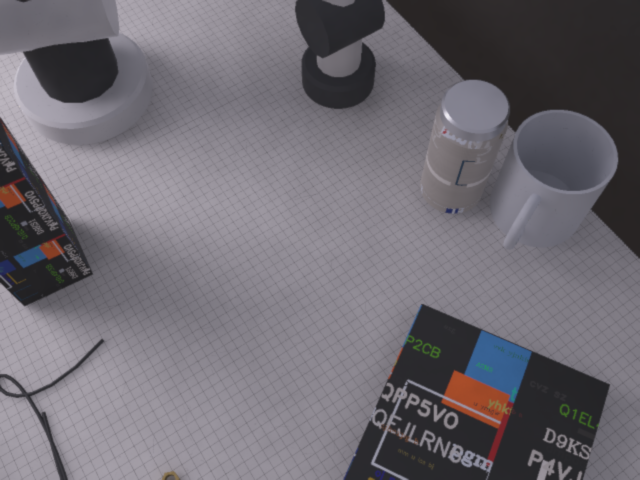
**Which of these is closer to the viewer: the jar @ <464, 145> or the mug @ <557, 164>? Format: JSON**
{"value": "jar"}

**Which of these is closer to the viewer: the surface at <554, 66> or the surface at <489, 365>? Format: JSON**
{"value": "surface at <489, 365>"}

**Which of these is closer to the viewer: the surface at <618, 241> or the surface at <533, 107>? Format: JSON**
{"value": "surface at <618, 241>"}

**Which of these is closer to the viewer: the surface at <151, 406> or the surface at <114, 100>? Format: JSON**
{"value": "surface at <151, 406>"}

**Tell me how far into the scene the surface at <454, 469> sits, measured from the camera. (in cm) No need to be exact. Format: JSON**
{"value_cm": 53}

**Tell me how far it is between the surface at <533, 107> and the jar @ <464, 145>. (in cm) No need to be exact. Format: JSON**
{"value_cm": 39}

